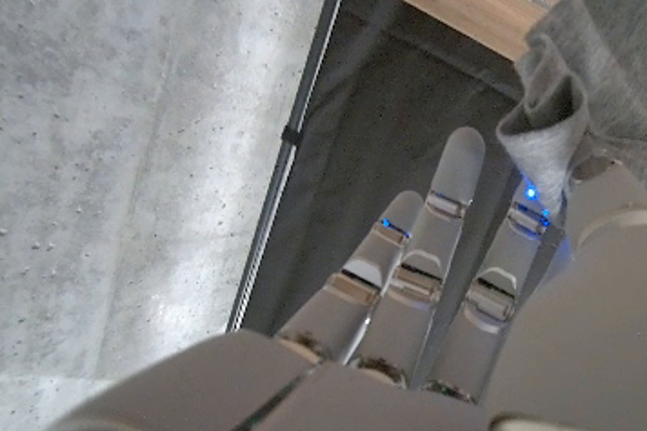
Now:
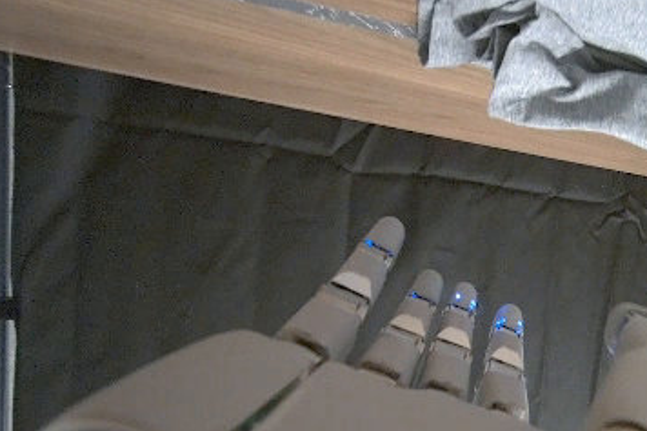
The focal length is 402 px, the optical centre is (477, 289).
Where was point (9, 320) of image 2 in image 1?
[294, 146]
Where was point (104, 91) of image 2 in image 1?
[392, 11]
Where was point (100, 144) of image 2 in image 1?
[378, 47]
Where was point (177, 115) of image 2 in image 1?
[431, 40]
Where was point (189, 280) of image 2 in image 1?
[401, 160]
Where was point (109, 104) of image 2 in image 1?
[392, 21]
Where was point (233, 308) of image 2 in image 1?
[421, 189]
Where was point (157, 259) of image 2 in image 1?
[387, 137]
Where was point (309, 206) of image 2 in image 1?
[495, 136]
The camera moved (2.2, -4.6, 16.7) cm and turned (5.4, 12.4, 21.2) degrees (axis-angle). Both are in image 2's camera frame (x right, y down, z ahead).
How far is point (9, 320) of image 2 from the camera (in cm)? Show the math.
In image 1: (294, 146)
Lens distortion: small, but non-square pixels can throw off triangulation
Depth ≈ 47.1 cm
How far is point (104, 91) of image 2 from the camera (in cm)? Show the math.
In image 1: (392, 11)
Lens distortion: small, but non-square pixels can throw off triangulation
Depth ≈ 47.0 cm
